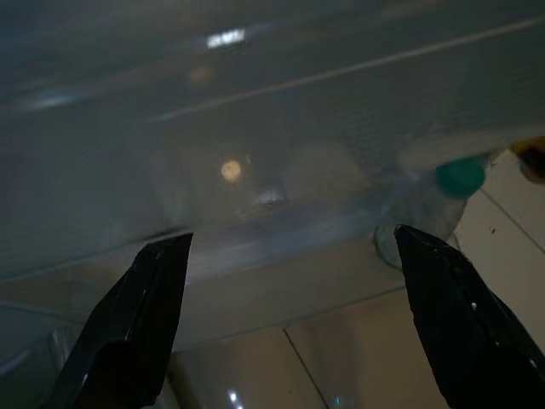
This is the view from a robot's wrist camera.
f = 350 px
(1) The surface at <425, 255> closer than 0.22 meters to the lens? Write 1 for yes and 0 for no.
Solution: 1
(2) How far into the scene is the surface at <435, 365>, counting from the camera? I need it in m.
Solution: 0.082
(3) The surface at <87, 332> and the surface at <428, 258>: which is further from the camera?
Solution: surface at <428, 258>
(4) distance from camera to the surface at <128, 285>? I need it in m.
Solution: 0.077
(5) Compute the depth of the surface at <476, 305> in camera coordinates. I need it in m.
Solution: 0.071
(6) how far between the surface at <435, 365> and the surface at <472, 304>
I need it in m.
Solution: 0.021
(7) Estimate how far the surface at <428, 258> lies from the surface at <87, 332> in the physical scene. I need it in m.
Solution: 0.081
